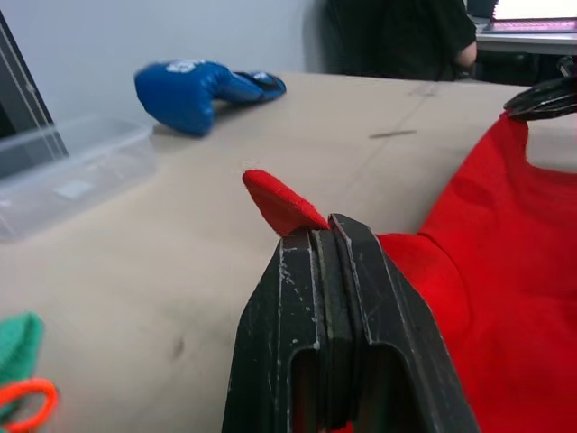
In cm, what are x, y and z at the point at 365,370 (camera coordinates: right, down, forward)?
(1.3, 2.5, 5.8)

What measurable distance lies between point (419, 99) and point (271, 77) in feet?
0.861

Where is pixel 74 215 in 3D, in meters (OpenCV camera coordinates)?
(-0.235, 0.000, 0.386)

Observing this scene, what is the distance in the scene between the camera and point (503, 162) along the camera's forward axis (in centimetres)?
32.3

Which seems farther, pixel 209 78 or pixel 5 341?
pixel 209 78

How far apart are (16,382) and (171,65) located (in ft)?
1.473

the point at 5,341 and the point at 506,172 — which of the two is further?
the point at 506,172

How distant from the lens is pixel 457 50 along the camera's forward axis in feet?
3.386

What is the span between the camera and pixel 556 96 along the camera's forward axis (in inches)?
12.95

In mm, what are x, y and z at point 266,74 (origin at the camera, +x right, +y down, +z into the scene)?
(-40, -249, 626)

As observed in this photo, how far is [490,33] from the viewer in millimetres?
1060

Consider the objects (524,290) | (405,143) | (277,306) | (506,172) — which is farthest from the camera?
(405,143)

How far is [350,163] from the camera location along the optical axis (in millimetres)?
440

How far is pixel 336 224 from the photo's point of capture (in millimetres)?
81

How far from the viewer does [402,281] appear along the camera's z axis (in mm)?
65

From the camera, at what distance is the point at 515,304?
0.711 feet

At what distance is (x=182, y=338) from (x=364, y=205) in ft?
0.685

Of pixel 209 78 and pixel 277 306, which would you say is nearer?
pixel 277 306

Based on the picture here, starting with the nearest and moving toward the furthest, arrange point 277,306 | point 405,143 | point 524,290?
1. point 277,306
2. point 524,290
3. point 405,143

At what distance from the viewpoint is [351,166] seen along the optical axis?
0.432 meters

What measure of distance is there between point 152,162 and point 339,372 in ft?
1.445

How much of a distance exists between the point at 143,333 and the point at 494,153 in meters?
0.336

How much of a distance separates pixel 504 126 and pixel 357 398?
1.199ft
